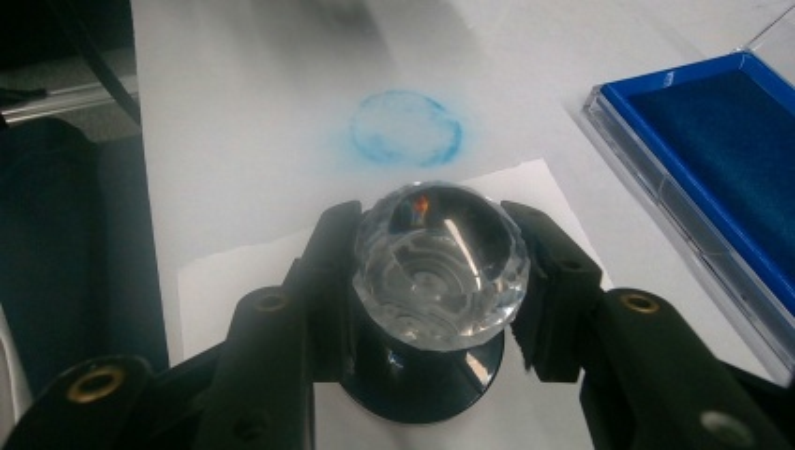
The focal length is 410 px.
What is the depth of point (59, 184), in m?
0.19
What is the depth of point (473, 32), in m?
0.22
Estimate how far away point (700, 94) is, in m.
0.18
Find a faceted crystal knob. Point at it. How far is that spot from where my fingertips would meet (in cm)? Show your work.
Where the fingertips would meet: at (428, 248), depth ≈ 11.2 cm
Faceted crystal knob: at (443, 272), depth ≈ 8.2 cm
Forward = object depth − fingertip depth = 8.2 − 11.2 = -3.0 cm
Right of the fingertips ≈ 0.1 cm
Down from the fingertips ≈ 0.3 cm
Distance = √(forward² + right² + down²) = √((-3.0)² + 0.1² + 0.3²) = 3.0 cm
